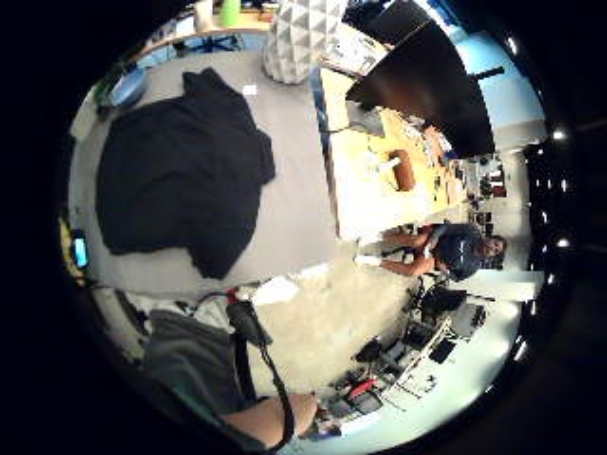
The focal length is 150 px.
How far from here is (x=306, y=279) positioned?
119.2 centimetres

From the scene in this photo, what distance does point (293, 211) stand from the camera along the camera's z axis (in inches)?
15.08

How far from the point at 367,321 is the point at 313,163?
2.108 m

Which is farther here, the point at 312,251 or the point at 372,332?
the point at 372,332

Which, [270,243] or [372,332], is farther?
[372,332]

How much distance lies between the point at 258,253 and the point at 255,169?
20.2cm

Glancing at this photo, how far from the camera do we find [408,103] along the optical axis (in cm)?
34.9

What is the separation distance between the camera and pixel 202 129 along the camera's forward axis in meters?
0.272

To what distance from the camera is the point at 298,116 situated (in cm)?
40.0

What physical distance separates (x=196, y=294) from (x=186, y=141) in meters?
0.520

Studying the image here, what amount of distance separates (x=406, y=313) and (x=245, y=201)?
3.307 meters

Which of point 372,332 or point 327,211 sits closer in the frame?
point 327,211

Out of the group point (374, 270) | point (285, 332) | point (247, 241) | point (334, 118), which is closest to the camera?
point (247, 241)

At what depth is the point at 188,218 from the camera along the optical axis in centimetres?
26.2

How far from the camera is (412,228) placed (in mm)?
1669

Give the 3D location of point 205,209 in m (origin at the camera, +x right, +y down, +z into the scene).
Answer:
(-0.219, 0.005, 0.281)

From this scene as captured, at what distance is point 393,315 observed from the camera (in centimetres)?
179.2

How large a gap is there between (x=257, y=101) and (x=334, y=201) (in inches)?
15.97

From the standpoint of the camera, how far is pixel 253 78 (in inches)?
13.11

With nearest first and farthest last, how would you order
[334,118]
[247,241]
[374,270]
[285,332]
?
[247,241]
[334,118]
[285,332]
[374,270]

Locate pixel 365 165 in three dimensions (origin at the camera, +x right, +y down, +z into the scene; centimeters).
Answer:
(23.3, -16.6, 54.7)

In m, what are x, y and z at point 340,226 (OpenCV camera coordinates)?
(0.116, 0.065, 0.489)

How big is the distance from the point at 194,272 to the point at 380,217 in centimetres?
65.0
